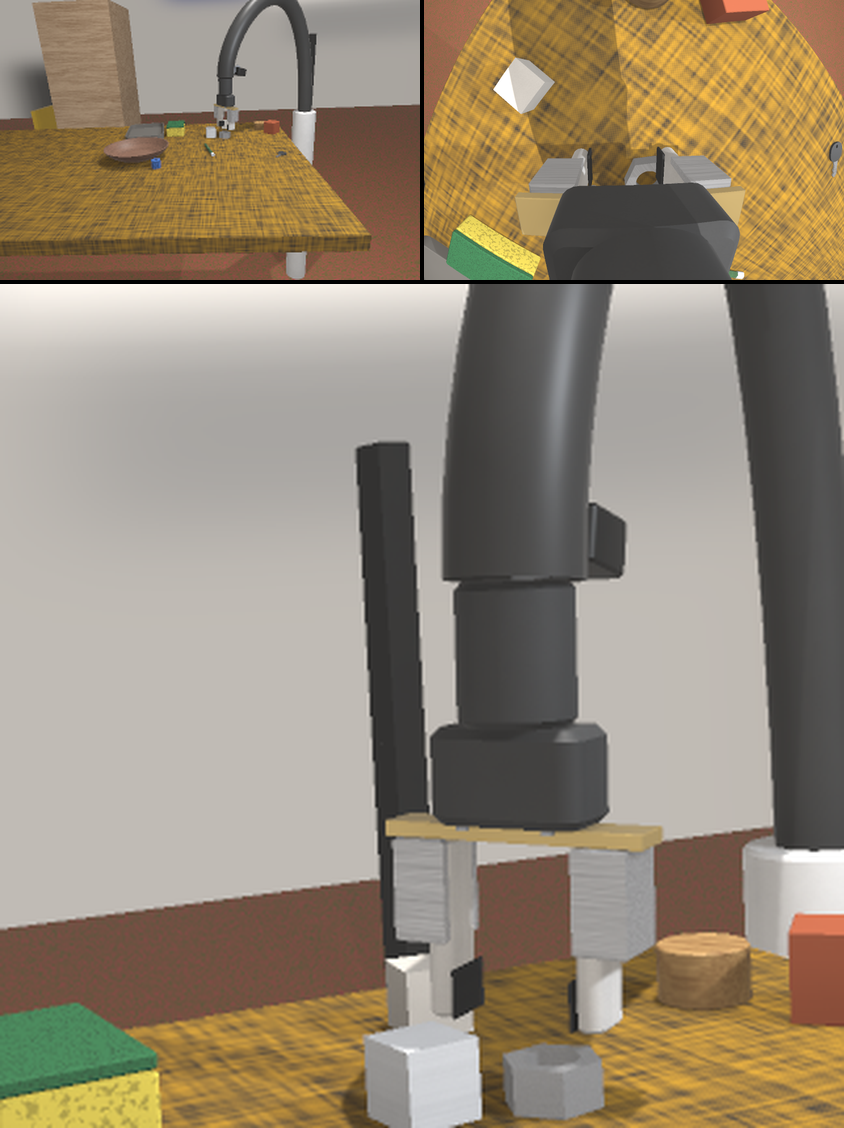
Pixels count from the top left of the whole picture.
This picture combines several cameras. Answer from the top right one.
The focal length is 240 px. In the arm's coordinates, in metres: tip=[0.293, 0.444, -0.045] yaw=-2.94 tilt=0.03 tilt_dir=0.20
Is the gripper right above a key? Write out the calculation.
Key: pixel (835, 155)
Spot straight below the gripper: (623, 153)
Gap right in the image ≈ 0.243 m
Gap up in the image ≈ -0.009 m
Image right, in the arm's axes = (cos(yaw), sin(yaw)) = (cos(-2.94), sin(-2.94)) = (-0.980, -0.200)
Image up, in the arm's axes = (-sin(yaw), cos(yaw)) = (0.200, -0.980)
Move = gap right × image right + gap up × image up = 0.243 × (-0.980, -0.200) + (-0.009) × (0.200, -0.980) = (-0.240, -0.040) m
New position = tip + move = (0.293, 0.444) + (-0.240, -0.040) = (0.053, 0.404) m
Length of the move = √((-0.240)² + (-0.040)²) = 0.243 m
Lined up (within 0.02 m)? 0.243 ≥ 0.02, so no
